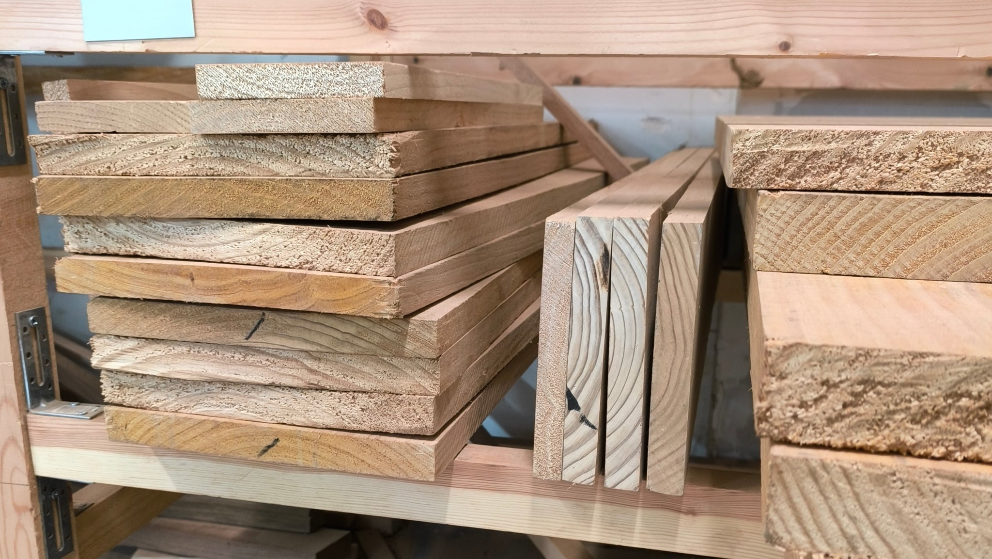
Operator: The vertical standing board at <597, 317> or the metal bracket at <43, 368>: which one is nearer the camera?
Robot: the vertical standing board
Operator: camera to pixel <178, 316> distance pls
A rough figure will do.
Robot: 577 millimeters
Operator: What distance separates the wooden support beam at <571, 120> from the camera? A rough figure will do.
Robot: 946 millimeters
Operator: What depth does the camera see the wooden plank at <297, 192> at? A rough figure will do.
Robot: 538 millimeters
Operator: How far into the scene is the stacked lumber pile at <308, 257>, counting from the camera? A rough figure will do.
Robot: 542 millimeters
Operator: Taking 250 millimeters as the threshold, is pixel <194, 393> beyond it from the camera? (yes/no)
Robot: yes
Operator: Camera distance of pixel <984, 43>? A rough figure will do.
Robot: 484 millimeters
